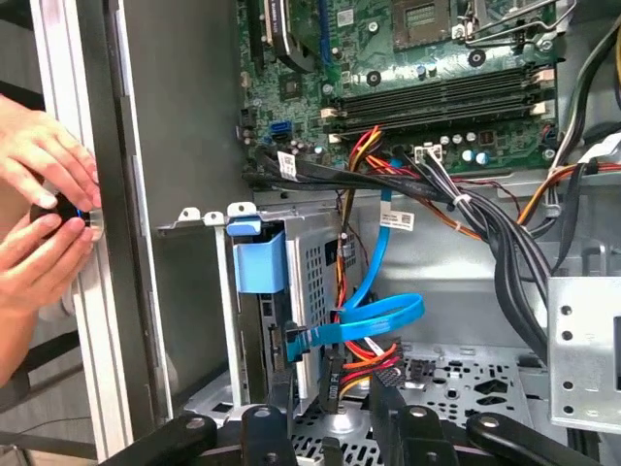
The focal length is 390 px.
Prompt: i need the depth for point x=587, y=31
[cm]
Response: 25.3 cm

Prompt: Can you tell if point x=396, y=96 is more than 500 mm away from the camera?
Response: No

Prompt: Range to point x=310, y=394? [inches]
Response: 8.4 in

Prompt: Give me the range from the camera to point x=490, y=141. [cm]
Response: 27.2 cm

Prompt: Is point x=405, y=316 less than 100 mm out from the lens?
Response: No

